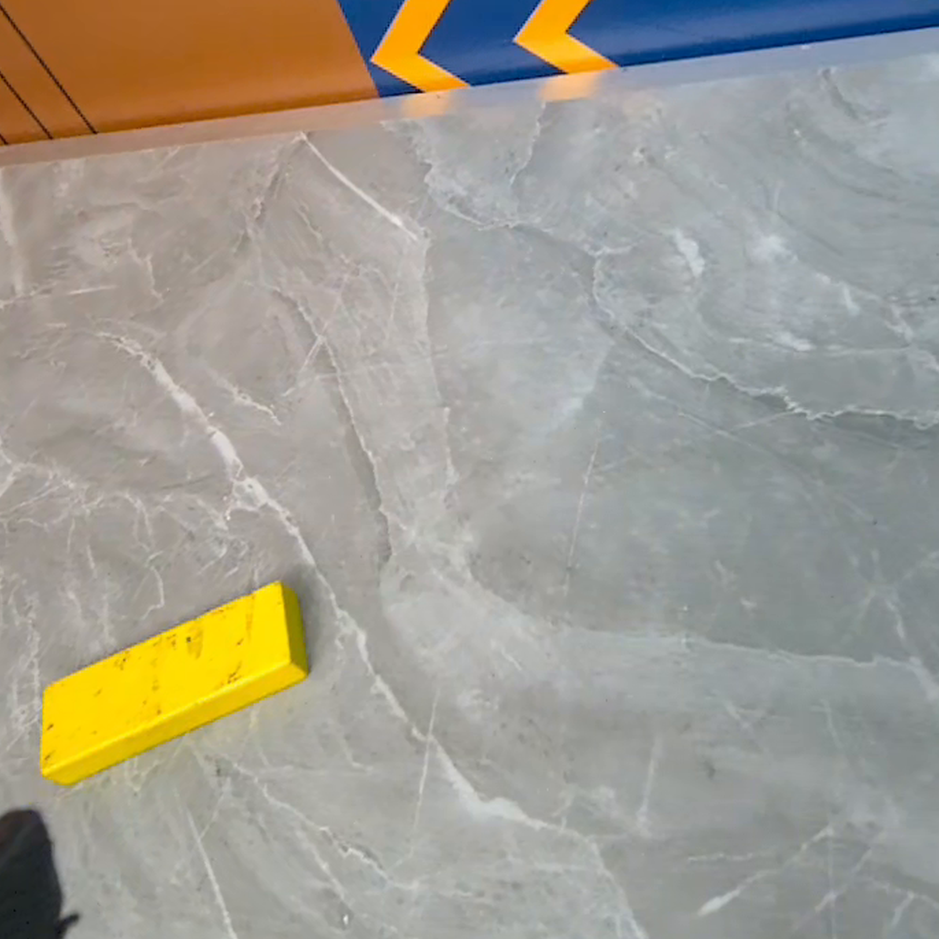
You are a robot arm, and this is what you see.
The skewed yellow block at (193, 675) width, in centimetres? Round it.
About 3 cm, judging by the image.

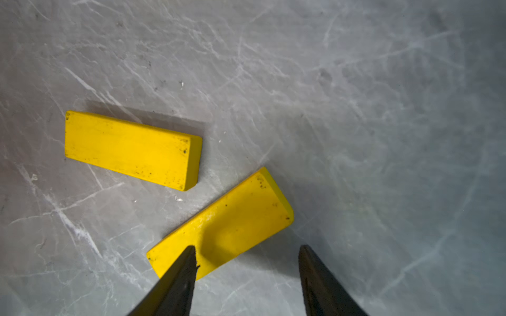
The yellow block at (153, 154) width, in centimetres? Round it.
About 3 cm, judging by the image.

